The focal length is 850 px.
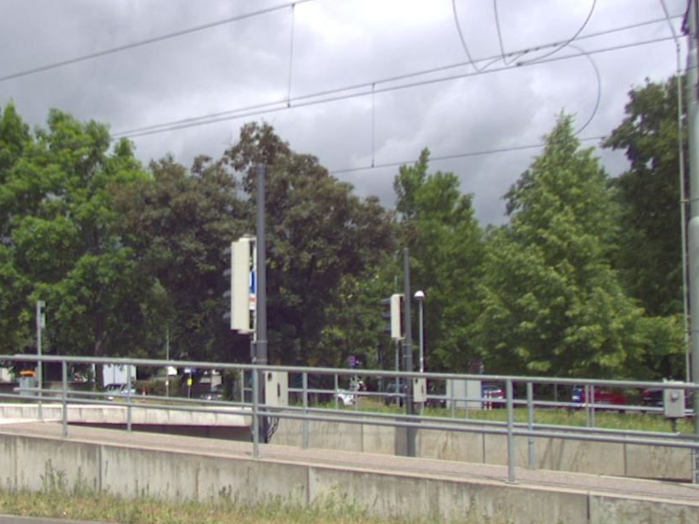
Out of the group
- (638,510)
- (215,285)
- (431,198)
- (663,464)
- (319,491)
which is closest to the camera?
(638,510)

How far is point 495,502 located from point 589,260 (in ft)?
61.4

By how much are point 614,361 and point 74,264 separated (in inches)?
738

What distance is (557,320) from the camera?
81.8 ft

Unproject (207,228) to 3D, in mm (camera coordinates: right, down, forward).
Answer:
(-4327, -1047, 25904)

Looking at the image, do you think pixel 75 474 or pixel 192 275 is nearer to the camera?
pixel 75 474

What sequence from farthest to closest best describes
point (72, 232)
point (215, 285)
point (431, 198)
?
point (431, 198)
point (72, 232)
point (215, 285)

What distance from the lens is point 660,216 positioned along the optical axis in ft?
114

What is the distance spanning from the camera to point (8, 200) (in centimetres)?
3152

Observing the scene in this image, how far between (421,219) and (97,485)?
25761 millimetres

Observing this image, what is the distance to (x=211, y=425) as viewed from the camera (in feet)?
59.0

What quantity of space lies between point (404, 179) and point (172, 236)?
479 inches

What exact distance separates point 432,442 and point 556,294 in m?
9.02

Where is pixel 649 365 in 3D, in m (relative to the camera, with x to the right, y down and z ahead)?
(8.38, 2.98, 26.65)

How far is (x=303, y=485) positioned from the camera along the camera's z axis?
7.93 metres

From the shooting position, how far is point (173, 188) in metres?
27.3

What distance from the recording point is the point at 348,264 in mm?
28359

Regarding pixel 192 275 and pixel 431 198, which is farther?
pixel 431 198

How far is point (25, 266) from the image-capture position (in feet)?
107

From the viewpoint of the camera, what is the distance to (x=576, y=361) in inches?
983

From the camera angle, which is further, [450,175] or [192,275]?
[450,175]

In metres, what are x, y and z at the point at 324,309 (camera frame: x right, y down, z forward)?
(-0.82, 1.46, 27.45)

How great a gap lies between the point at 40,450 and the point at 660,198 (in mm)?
29060
